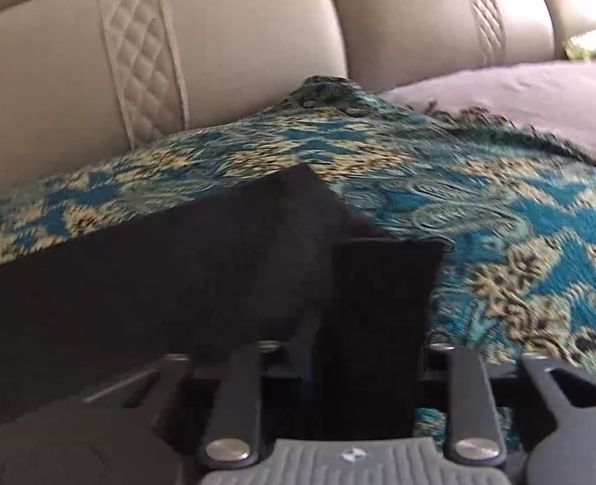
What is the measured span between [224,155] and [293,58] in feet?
0.99

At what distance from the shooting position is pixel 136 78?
485 millimetres

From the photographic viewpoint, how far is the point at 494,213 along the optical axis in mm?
240

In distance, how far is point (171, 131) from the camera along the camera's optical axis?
526 millimetres

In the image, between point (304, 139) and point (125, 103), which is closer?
point (304, 139)

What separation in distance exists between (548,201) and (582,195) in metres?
0.04

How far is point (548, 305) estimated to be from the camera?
17.4 cm

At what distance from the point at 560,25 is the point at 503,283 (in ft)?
3.47

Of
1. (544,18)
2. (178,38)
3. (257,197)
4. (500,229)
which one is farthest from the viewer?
(544,18)

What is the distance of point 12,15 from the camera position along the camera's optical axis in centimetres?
42.0

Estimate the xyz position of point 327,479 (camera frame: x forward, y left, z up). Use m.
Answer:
(0.052, -0.003, -0.032)

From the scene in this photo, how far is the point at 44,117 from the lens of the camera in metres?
0.45

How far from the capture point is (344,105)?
515mm

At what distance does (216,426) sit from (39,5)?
1.985 ft

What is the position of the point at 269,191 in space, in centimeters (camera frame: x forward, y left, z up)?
(26.1, 1.8, 3.1)

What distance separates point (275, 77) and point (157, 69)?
16.9 cm

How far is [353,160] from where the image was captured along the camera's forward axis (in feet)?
1.04

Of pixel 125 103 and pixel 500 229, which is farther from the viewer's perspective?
pixel 125 103

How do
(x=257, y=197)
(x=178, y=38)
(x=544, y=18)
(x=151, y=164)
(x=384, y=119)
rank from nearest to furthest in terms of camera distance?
(x=257, y=197) → (x=151, y=164) → (x=384, y=119) → (x=178, y=38) → (x=544, y=18)

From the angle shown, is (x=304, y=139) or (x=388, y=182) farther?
(x=304, y=139)

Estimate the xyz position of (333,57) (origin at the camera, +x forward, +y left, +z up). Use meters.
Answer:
(0.621, -0.050, 0.286)

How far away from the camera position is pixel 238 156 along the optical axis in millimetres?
349

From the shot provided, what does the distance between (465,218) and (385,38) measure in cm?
52.7
